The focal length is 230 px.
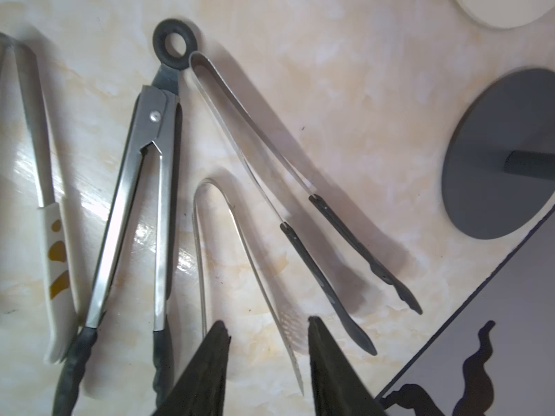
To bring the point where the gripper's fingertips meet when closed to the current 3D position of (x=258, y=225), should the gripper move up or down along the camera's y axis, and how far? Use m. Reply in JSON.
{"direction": "up", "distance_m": 0.036}

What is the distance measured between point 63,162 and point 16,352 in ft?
0.444

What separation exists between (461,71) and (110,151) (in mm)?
252

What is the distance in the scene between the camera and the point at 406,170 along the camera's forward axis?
19.4cm

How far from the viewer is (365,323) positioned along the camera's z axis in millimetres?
237

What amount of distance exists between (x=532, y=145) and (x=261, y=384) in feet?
1.047

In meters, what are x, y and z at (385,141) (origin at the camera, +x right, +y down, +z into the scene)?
(0.082, -0.048, 0.181)

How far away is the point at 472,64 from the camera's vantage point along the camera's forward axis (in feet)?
0.588

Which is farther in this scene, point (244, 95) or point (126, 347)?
point (126, 347)

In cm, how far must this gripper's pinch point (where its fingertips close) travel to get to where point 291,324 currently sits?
12.9

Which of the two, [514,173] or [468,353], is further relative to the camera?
[468,353]

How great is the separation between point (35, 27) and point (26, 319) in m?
0.169

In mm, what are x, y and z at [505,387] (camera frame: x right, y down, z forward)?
(252, 185, 277)

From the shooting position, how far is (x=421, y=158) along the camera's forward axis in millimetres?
194

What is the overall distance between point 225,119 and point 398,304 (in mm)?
229

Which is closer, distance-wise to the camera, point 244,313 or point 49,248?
point 49,248

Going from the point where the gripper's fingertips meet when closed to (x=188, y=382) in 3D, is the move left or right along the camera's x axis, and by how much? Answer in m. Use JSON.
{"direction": "left", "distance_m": 0.021}

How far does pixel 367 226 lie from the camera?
20.1cm

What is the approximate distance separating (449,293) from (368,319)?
0.093m

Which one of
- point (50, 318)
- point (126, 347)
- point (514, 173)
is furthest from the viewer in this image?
point (514, 173)

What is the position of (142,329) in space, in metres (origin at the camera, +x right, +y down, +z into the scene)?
(-0.104, 0.087, 0.177)

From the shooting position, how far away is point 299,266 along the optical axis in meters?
0.196

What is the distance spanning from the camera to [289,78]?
14.9 centimetres

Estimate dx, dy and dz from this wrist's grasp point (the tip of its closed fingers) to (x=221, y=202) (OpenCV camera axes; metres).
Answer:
(-0.036, -0.052, 0.066)

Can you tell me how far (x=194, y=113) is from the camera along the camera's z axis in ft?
0.464

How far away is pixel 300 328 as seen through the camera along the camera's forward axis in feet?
0.717

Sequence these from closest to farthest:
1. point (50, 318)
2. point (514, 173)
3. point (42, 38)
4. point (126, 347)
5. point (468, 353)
point (42, 38) < point (50, 318) < point (126, 347) < point (514, 173) < point (468, 353)
